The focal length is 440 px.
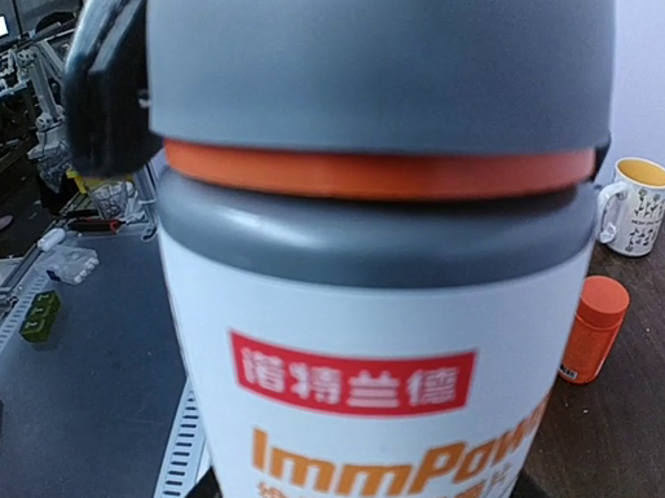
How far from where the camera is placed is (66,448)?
15.32 inches

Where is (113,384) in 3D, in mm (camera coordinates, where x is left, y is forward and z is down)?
(260, 460, 161)

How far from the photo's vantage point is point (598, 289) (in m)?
0.352

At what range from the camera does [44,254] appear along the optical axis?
0.688 metres

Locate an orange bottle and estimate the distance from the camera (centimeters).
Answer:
[595,329], 34.1 centimeters

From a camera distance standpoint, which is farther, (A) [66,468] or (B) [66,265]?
(B) [66,265]

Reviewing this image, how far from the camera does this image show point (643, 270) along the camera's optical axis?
502 millimetres

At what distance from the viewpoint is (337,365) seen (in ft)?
0.138

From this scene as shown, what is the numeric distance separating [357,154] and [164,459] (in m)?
0.440

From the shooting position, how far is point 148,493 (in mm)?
350

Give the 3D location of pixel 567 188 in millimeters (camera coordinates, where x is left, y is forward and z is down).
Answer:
(-26, 44, -7)

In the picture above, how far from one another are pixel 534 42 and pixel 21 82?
13.813ft

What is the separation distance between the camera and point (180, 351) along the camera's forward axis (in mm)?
498

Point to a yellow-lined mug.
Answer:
(635, 206)

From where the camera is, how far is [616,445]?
0.326 meters

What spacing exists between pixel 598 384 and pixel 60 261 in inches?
31.48

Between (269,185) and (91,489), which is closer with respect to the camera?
(269,185)

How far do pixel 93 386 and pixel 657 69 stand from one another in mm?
953

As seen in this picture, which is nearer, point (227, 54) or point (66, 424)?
point (227, 54)
